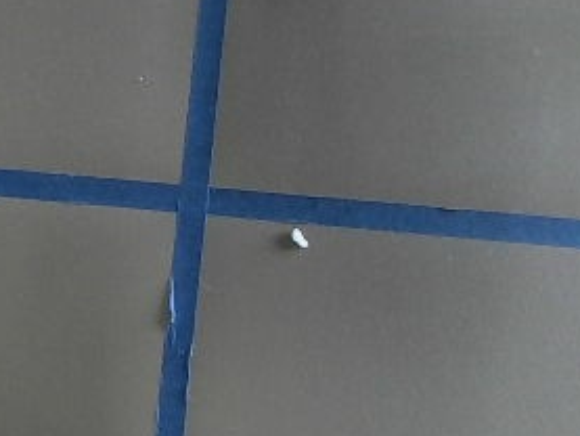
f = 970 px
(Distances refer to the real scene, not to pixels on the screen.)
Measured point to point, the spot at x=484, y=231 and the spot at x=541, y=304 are 1.2 inches apart.
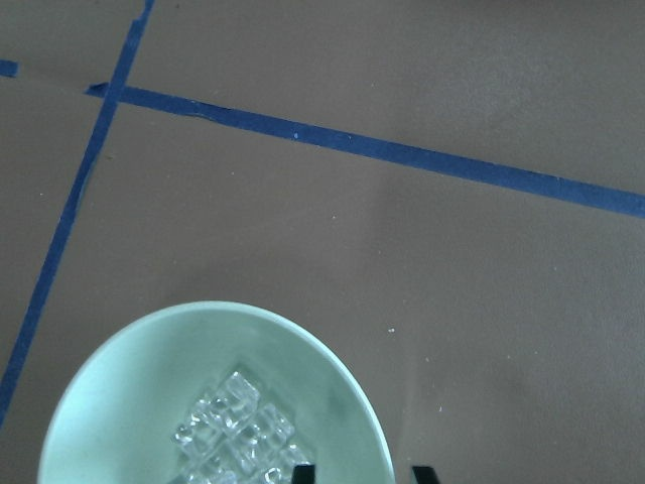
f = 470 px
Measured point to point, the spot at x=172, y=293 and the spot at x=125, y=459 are 3.1 inches apart.
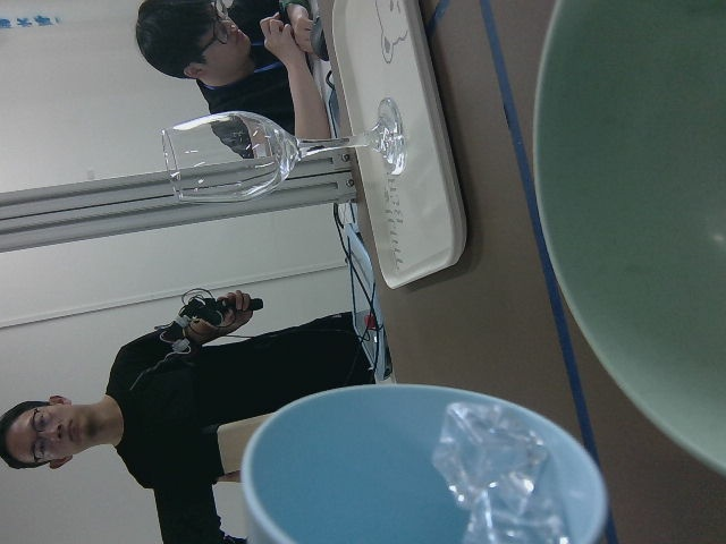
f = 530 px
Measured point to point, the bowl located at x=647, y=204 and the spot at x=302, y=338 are 59.0 inches apart.
